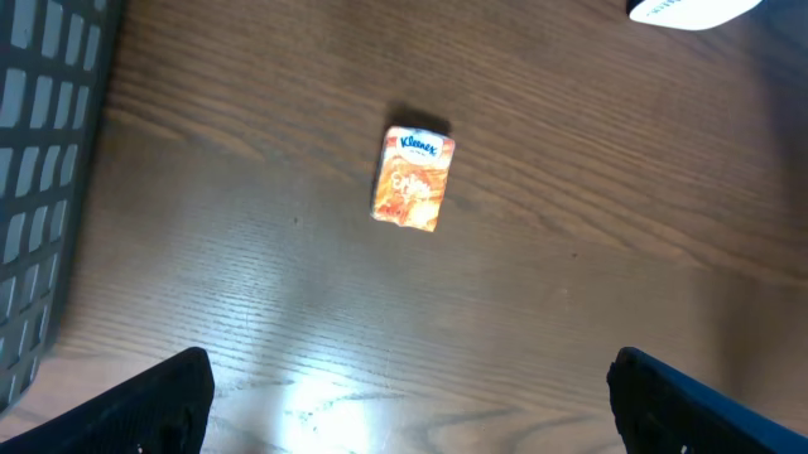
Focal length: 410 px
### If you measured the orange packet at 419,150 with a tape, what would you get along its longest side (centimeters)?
7.4 centimeters

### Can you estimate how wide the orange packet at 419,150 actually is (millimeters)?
52 millimeters

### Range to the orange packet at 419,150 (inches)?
12.2 inches

